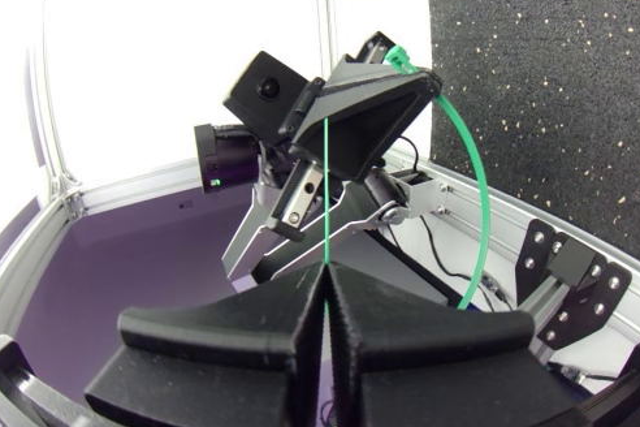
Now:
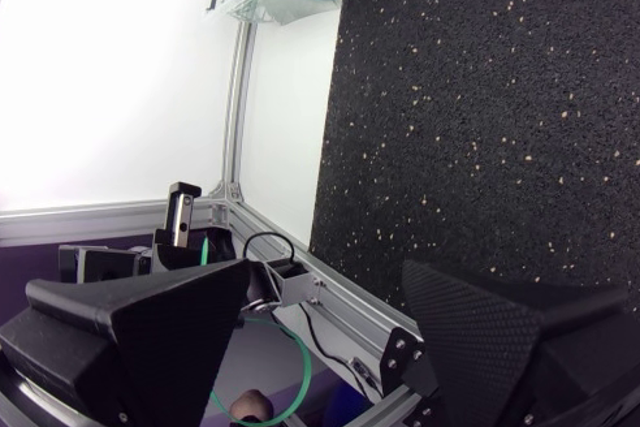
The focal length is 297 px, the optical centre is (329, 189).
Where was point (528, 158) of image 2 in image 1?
[630, 29]
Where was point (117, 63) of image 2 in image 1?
[196, 14]
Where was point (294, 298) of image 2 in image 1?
[420, 209]
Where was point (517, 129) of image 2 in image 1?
[614, 4]
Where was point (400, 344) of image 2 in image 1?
[538, 237]
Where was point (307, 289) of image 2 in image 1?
[433, 198]
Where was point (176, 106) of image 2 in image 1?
[265, 45]
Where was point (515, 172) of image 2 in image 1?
[623, 44]
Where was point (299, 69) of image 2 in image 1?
out of view
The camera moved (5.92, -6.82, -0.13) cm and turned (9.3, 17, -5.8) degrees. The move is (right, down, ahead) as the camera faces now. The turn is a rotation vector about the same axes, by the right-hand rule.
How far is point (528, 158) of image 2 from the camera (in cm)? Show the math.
Same point in image 1: (630, 29)
Lens distortion: too large to triangulate
Depth: about 24.4 cm
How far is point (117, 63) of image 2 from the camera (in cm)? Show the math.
Same point in image 1: (196, 14)
Lens distortion: too large to triangulate
Depth: about 51.7 cm
